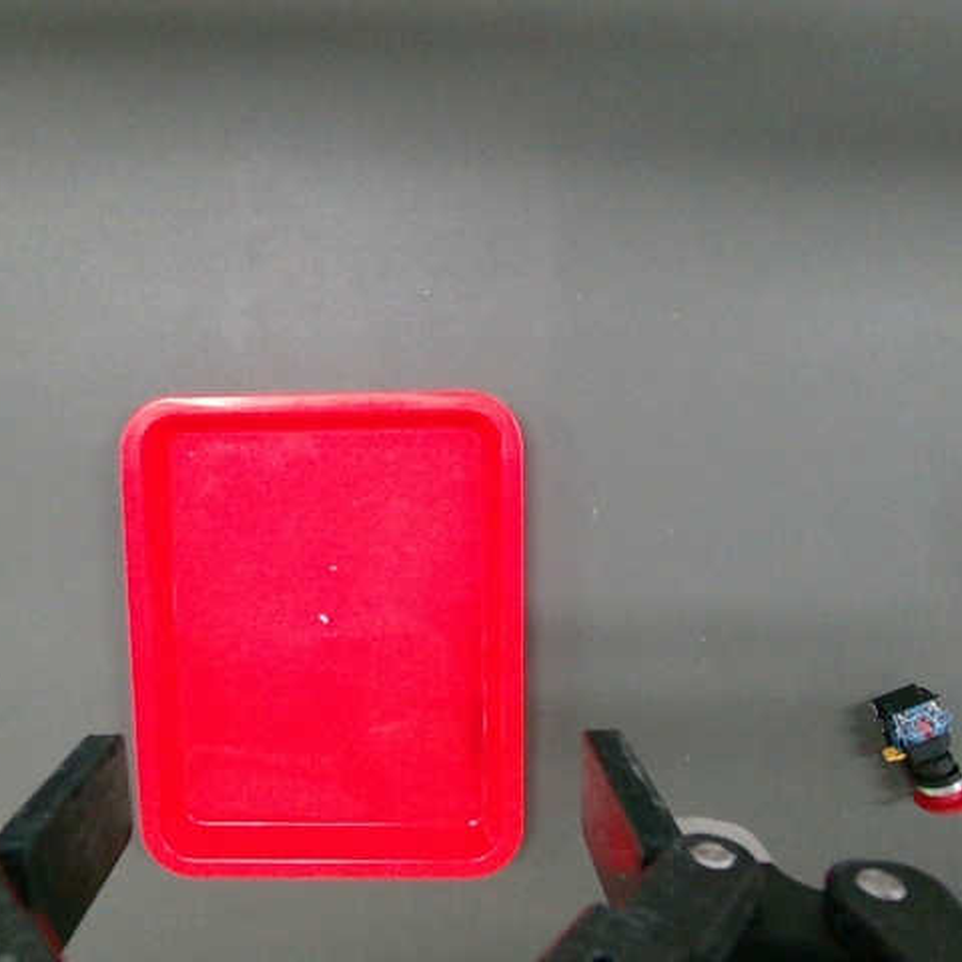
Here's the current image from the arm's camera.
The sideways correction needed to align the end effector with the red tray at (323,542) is five centimetres to the left.
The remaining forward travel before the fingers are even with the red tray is thirty-eight centimetres.
